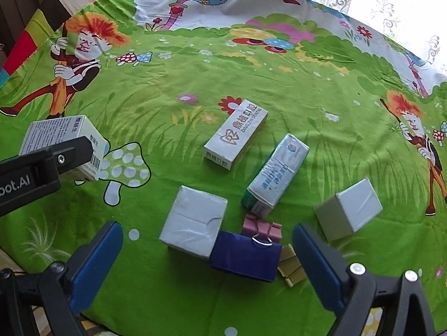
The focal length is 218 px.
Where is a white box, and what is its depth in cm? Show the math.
Pixel: (192, 226)
Edges: (169, 211), (219, 230)
Size in the image = √((219 − 169)² + (230 − 211)²) = 53 px
Real size ≈ 3.4 cm
Depth = focal length × real size ÷ size in the image = 218 × 3.4 ÷ 53 = 14.0 cm
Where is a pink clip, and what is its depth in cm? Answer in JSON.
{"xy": [261, 228], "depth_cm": 16.0}
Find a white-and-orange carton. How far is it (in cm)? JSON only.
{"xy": [234, 134], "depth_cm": 20.2}
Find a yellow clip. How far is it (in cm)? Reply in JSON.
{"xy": [289, 267], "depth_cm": 14.6}
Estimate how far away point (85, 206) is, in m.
0.18
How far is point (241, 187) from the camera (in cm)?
19.2
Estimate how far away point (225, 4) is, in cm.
39.7
